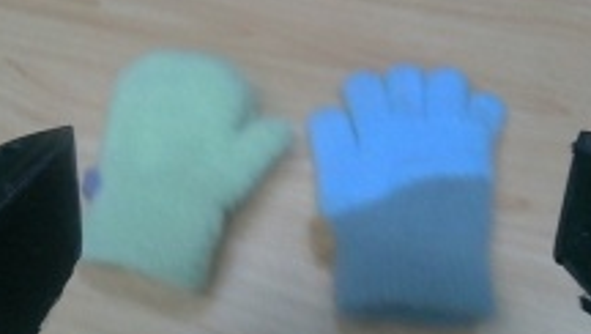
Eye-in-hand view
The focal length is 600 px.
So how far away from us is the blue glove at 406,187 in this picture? 25.0 cm
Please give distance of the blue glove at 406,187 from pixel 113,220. 12.1 cm
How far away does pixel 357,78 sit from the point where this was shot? 29.2 cm
